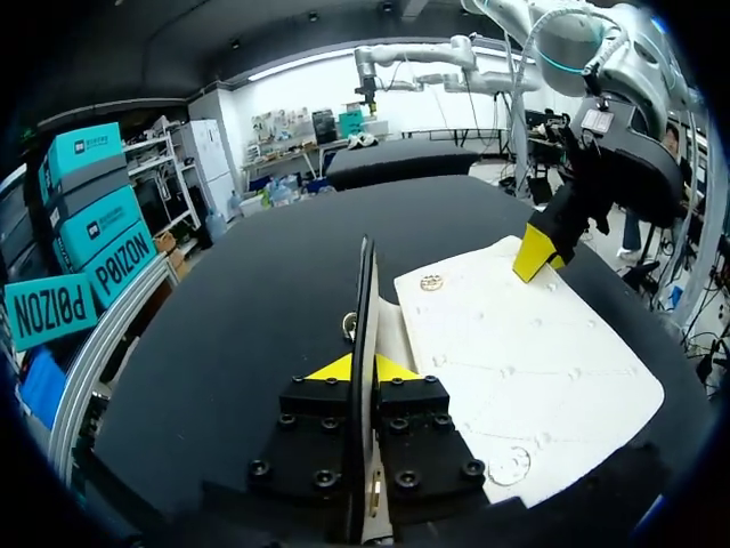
Query: What's the range from the camera to point (451, 77)?
Result: Close to 134.3 centimeters.
Query: point (308, 313) or point (290, 184) nearer to camera
Result: Point (308, 313), by the look of it.
Query: Estimate the camera's range to point (517, 243).
Result: Close to 19.0 centimeters.
Query: distance point (451, 77) and point (268, 164)
Result: About 392.2 centimeters.
Query: the depth at point (268, 164)?
Result: 422.1 centimeters from the camera.
